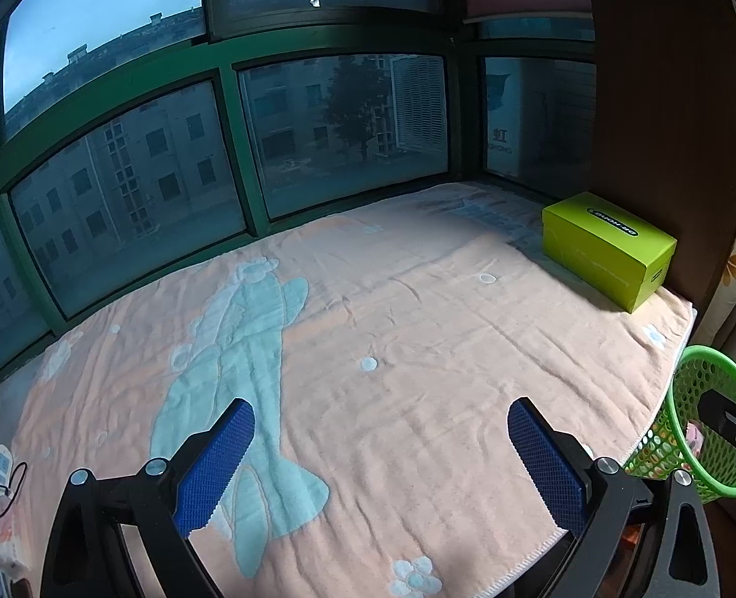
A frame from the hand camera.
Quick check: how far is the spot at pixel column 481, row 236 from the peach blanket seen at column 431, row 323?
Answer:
Around 26.8 cm.
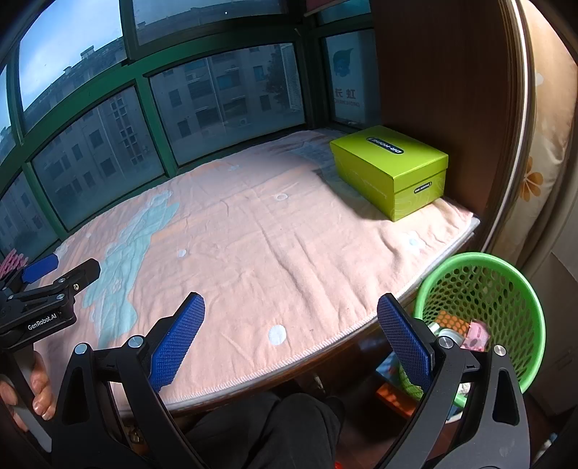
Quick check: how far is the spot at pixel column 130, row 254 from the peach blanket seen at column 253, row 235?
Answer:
Around 30.7 cm.
